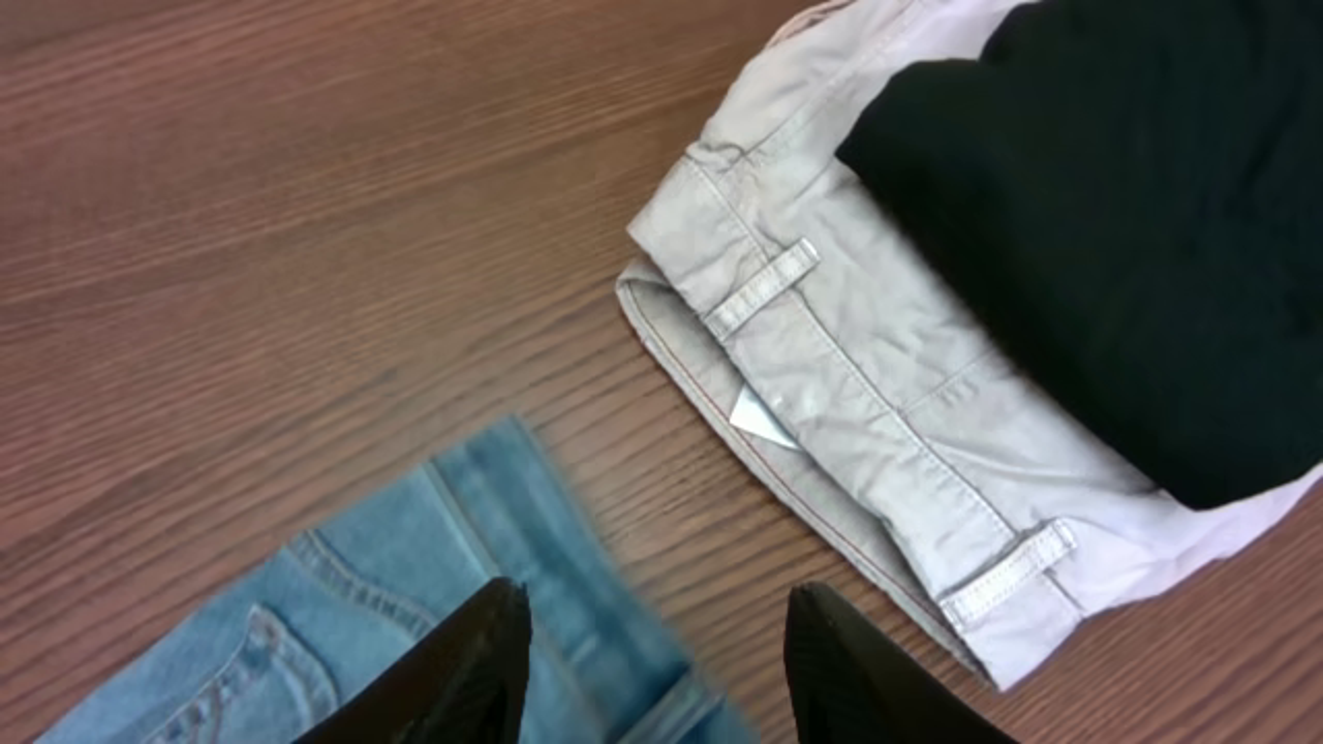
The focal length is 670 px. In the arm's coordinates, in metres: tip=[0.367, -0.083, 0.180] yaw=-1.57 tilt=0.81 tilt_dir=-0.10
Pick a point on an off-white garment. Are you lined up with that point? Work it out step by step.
Off-white garment: at (1013, 534)
Where the gripper would land if it went straight down: (609, 626)
Error right in the picture ~ 0.143 m
Error up in the picture ~ 0.031 m
Picture right, in the arm's axes = (cos(yaw), sin(yaw)) = (cos(-1.57), sin(-1.57)) = (0.001, -1.000)
Picture up, in the arm's axes = (-sin(yaw), cos(yaw)) = (1.000, 0.001)
Move = error right * picture right + error up * picture up = 0.143 * (0.001, -1.000) + 0.031 * (1.000, 0.001) = (0.031, -0.143) m
Goal = tip + move = (0.367, -0.083) + (0.031, -0.143) = (0.398, -0.226) m
Distance to move = sqrt(0.031**2 + (-0.143)**2) = 0.146 m
Lined up (within 0.02 m)? 0.146 >= 0.02, so no
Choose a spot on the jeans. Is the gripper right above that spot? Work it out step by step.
Jeans: at (286, 643)
Where the gripper would land if it went straight down: (609, 626)
Error right in the picture ~ -0.124 m
Error up in the picture ~ -0.007 m
Picture right, in the arm's axes = (cos(yaw), sin(yaw)) = (cos(-1.57), sin(-1.57)) = (0.001, -1.000)
Picture up, in the arm's axes = (-sin(yaw), cos(yaw)) = (1.000, 0.001)
Move = error right * picture right + error up * picture up = -0.124 * (0.001, -1.000) + (-0.007) * (1.000, 0.001) = (-0.007, 0.124) m
Goal = tip + move = (0.367, -0.083) + (-0.007, 0.124) = (0.360, 0.041) m
Distance to move = sqrt((-0.007)**2 + 0.124**2) = 0.124 m
Lined up (within 0.02 m)? 0.124 >= 0.02, so no
